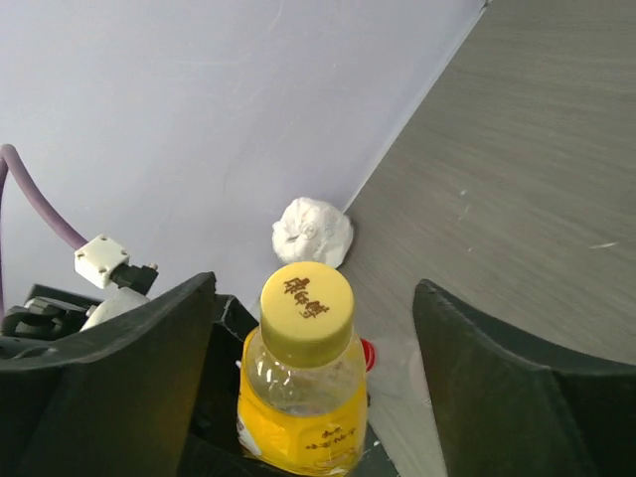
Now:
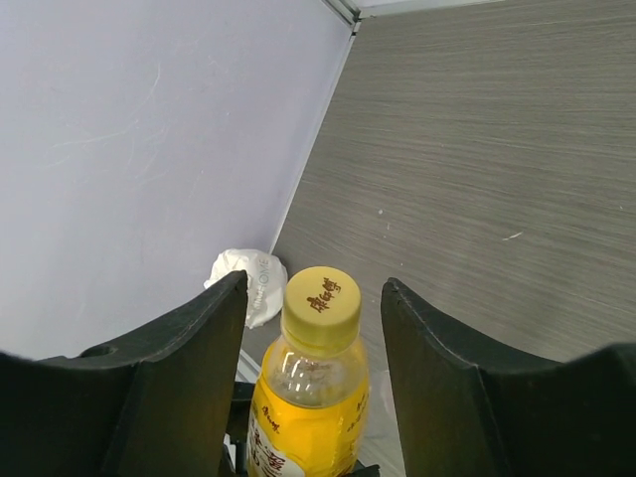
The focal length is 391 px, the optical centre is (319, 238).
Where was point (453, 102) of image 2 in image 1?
[577, 90]
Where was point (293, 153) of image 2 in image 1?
[390, 120]
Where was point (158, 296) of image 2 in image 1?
[231, 225]
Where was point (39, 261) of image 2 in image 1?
[139, 164]
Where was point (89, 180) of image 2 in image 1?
[196, 101]
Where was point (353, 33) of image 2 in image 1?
[485, 4]
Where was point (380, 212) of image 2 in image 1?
[462, 193]
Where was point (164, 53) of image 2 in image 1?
out of view
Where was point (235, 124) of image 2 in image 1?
[339, 77]
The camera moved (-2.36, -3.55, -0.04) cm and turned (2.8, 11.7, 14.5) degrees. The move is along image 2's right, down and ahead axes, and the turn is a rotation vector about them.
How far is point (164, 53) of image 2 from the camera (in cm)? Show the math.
Match in image 1: out of view, so can't triangulate
Depth by eye ≈ 61.5 cm
